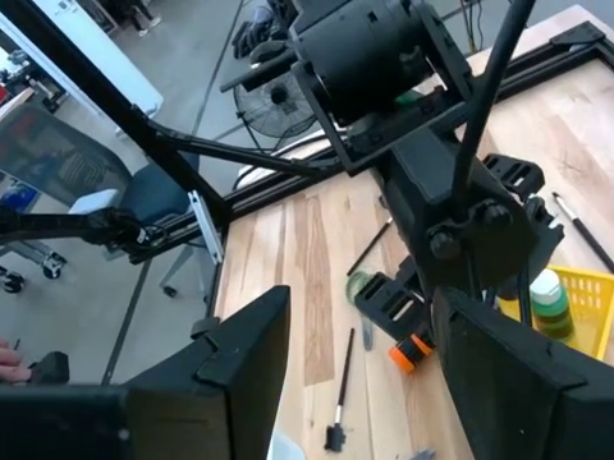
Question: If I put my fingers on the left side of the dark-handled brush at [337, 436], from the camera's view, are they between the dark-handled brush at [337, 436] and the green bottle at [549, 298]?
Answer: no

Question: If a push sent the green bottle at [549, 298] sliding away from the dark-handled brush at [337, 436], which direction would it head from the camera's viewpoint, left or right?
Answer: right

